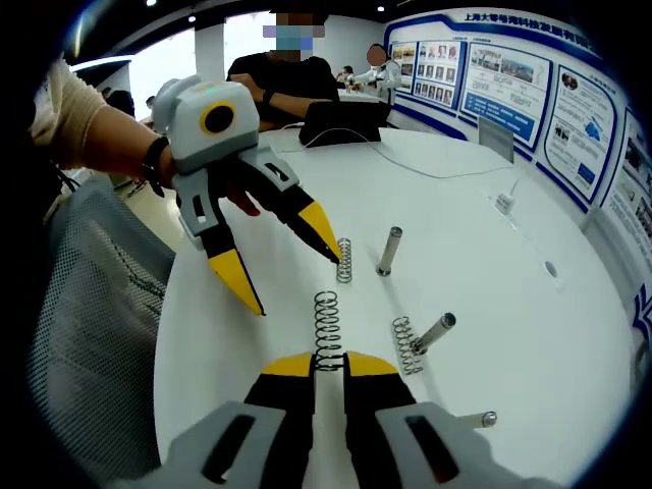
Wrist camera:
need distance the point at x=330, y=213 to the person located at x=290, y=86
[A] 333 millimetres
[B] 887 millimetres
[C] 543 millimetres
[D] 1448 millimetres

C

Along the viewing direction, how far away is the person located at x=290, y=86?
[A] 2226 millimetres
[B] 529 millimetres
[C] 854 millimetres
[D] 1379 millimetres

B

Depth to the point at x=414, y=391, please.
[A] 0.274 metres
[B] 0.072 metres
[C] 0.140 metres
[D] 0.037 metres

C

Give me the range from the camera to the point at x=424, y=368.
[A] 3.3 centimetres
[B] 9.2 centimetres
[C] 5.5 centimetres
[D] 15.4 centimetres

D

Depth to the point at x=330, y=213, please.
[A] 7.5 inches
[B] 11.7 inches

B

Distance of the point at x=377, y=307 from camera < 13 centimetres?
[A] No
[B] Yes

A

